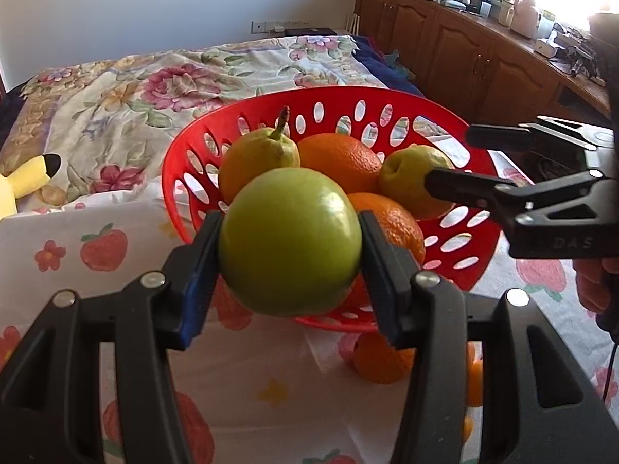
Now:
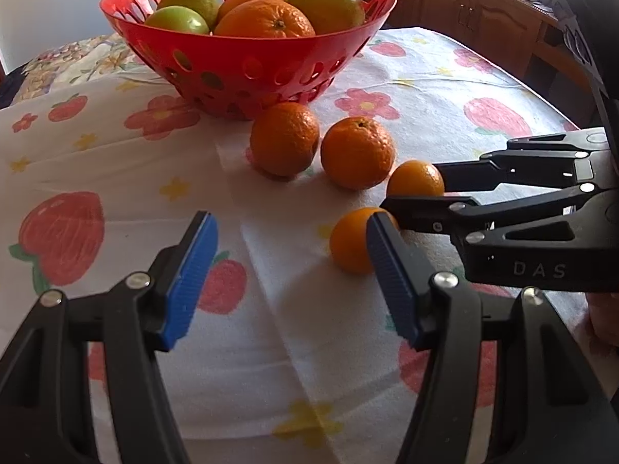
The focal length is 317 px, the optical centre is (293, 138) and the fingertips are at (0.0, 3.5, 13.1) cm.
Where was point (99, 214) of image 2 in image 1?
[200, 420]
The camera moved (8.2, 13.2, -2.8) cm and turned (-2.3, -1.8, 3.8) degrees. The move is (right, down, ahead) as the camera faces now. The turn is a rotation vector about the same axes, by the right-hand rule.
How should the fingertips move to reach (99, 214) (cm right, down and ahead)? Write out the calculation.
Same point in image 1: (200, 420)
Lens distortion: too large to triangulate
Estimated depth ≈ 17.4 cm
Right of the camera ≈ -12.6 cm
Down from the camera ≈ 5.0 cm
Offset = (right, down, depth) - fingertips = (-12.6, 5.0, 17.4) - (0.0, 3.5, 13.1) = (-12.6, 1.5, 4.3) cm
Would closing now pinch that exact spot? no
